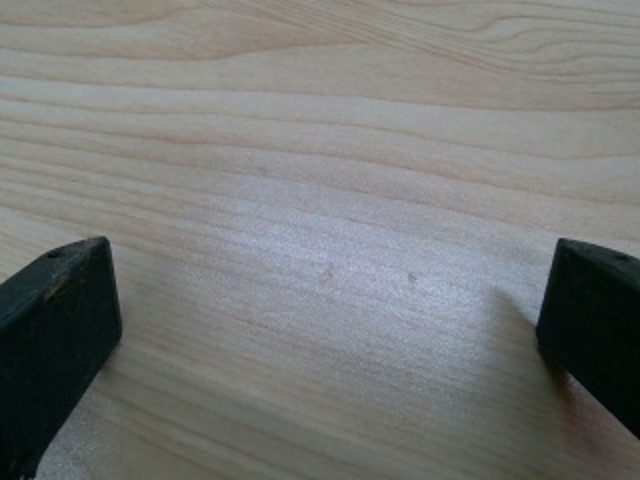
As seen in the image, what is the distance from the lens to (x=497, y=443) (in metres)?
0.09

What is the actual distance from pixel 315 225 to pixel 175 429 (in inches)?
2.14

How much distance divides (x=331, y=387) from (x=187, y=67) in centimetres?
9.8

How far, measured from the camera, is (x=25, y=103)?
117 mm

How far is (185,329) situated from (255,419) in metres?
0.02

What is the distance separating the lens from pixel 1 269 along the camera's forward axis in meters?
0.10

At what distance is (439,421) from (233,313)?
0.158 ft

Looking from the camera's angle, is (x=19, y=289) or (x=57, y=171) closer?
(x=19, y=289)

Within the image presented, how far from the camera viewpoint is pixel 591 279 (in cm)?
7.6

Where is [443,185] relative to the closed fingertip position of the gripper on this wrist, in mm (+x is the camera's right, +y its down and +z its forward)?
(30, -23, 0)

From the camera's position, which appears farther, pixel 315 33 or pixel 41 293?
pixel 315 33

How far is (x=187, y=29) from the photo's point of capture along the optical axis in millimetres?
132

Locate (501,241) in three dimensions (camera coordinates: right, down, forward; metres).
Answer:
(0.043, 0.000, 0.107)

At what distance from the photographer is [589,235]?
110mm

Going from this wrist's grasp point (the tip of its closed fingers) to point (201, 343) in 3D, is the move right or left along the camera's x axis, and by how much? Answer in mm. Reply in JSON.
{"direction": "left", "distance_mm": 27}

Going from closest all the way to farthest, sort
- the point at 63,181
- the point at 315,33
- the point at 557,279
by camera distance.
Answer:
the point at 557,279
the point at 63,181
the point at 315,33

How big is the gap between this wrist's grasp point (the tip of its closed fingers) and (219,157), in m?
0.04

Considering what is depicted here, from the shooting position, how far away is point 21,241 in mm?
99

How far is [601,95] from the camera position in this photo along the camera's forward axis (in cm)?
12.9

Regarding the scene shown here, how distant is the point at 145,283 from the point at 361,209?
0.179 ft

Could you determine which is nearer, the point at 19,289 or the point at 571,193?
the point at 19,289

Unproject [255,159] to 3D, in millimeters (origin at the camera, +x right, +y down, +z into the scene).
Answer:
(-17, -21, 113)

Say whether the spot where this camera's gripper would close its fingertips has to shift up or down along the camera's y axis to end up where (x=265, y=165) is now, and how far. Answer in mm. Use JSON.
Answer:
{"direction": "up", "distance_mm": 28}

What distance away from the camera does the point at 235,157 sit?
0.371ft

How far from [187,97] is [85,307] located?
7.2 centimetres

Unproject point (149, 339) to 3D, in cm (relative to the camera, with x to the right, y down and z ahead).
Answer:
(-3.7, 2.2, 9.2)

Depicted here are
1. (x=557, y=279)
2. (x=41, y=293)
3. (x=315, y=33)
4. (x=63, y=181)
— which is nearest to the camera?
(x=41, y=293)
